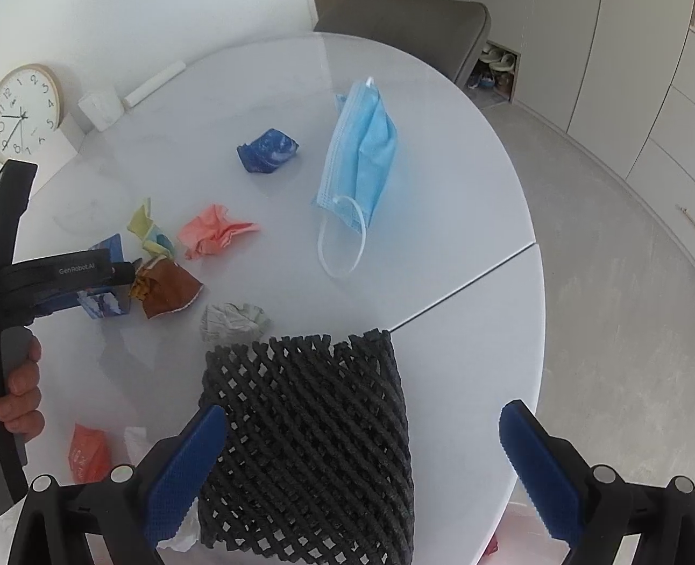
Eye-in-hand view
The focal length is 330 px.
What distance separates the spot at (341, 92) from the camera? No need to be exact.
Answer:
364 mm
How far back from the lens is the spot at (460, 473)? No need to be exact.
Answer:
152 mm
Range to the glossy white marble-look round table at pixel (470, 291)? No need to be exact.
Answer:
206 mm
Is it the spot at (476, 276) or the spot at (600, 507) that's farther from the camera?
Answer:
The spot at (476, 276)
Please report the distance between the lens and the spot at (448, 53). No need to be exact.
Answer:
370 mm
